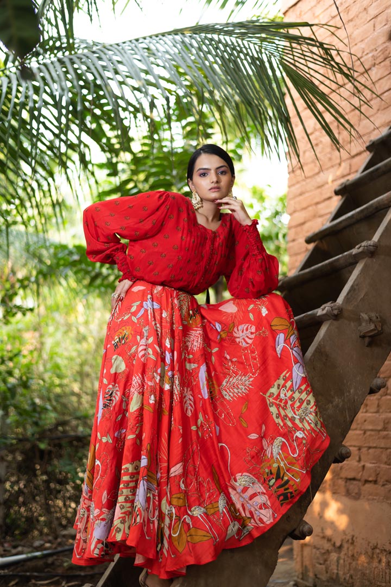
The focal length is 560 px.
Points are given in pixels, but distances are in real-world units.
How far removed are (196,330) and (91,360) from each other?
21.1 ft

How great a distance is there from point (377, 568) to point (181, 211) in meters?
2.15

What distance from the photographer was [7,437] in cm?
445

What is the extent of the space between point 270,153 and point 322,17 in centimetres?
173

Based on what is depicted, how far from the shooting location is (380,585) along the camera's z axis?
286cm

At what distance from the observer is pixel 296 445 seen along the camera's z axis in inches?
71.0

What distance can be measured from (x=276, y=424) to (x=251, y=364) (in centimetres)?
22

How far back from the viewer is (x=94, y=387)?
7523mm

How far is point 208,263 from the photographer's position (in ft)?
7.04

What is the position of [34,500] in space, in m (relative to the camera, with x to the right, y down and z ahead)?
(-1.30, 1.68, 4.53)

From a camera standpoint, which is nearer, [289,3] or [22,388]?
[289,3]

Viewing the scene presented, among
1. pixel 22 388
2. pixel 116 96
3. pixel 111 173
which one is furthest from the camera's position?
pixel 22 388

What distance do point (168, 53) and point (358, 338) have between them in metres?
1.26

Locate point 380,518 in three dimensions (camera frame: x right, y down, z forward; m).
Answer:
(0.97, 1.17, 2.92)

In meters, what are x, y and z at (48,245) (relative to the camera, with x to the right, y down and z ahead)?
(-1.29, -0.42, 4.90)

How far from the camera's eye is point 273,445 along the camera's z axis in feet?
5.99

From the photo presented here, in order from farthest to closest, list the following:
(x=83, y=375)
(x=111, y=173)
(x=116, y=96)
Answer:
(x=83, y=375), (x=111, y=173), (x=116, y=96)

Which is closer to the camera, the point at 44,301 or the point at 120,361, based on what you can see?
the point at 120,361

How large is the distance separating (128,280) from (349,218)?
37.7 inches

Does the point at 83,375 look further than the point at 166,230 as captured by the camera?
Yes

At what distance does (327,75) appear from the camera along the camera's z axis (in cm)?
340

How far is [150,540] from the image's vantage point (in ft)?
5.38

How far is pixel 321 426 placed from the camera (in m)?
1.81
